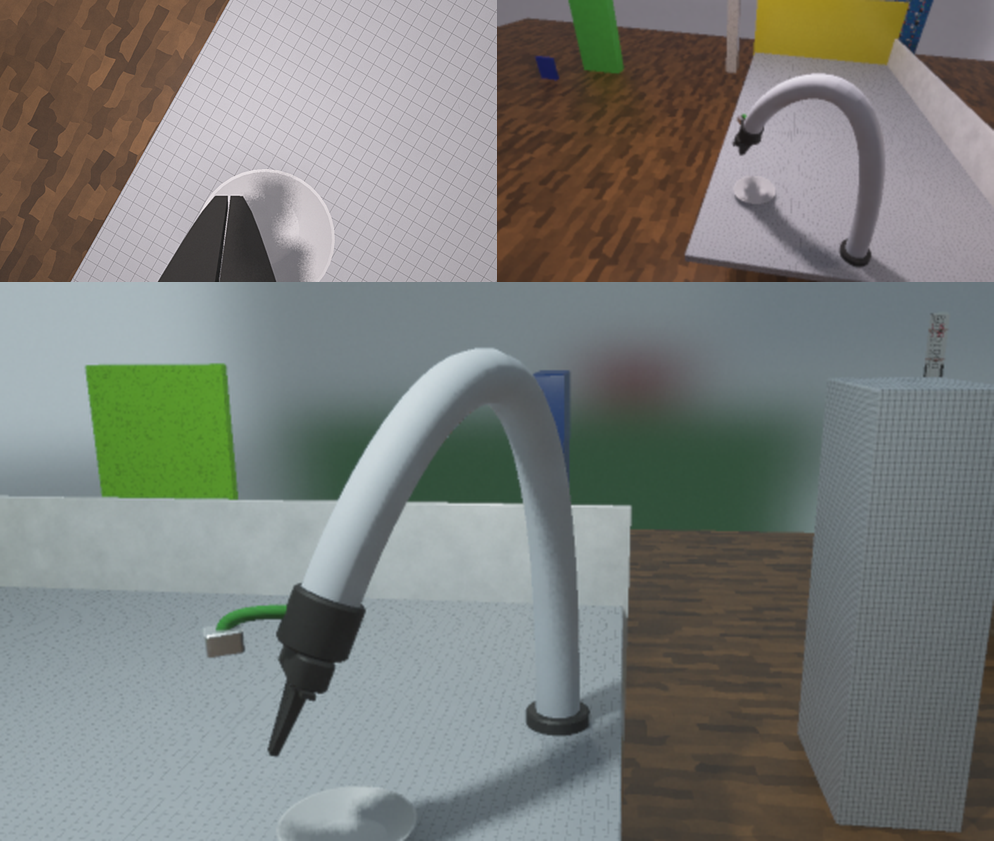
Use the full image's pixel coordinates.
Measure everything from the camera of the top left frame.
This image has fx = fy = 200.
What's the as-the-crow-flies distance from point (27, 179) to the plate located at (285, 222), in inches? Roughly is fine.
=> 49 inches
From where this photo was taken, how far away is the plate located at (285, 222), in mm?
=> 234 millimeters
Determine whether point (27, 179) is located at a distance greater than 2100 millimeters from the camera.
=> no
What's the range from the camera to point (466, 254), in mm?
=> 235 millimeters
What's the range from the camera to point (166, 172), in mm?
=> 239 millimeters
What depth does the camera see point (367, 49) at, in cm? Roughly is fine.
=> 23 centimeters
